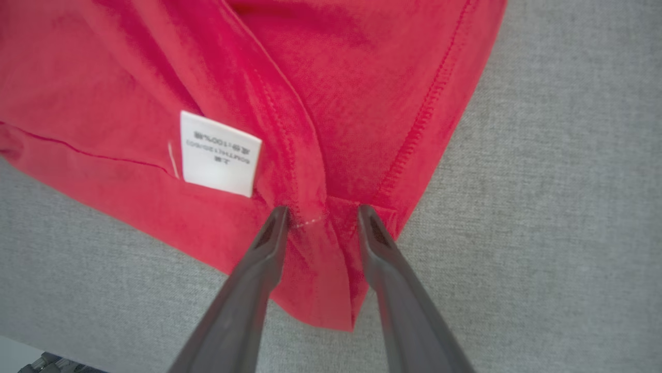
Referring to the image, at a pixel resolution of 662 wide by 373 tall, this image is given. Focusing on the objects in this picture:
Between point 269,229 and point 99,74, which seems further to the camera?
point 99,74

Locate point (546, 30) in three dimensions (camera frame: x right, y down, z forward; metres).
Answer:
(0.093, -0.075, 0.103)

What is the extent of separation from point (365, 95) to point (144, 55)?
102 millimetres

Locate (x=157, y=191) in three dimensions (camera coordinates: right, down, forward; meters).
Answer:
(-0.083, -0.007, 0.117)

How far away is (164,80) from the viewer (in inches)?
4.34

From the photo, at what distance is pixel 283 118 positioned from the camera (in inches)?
4.23

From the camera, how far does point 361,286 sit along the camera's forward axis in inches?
4.44

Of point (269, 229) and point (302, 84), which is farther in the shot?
point (302, 84)

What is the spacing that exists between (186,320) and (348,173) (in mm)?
104

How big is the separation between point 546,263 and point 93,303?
21.6 cm

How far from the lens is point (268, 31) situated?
0.374 feet

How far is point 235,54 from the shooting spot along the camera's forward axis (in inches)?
4.21

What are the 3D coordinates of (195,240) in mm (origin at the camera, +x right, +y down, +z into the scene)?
(-66, 17, 120)

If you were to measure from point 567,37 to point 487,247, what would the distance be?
9.8 cm

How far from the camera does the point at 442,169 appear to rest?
0.346ft

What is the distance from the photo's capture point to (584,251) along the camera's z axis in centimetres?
10.1

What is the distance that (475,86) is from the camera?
0.334 ft

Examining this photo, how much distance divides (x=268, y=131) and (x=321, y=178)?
0.03m

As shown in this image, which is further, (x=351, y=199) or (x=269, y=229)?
(x=351, y=199)

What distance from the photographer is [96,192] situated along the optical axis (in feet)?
0.40

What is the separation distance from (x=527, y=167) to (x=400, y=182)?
53mm
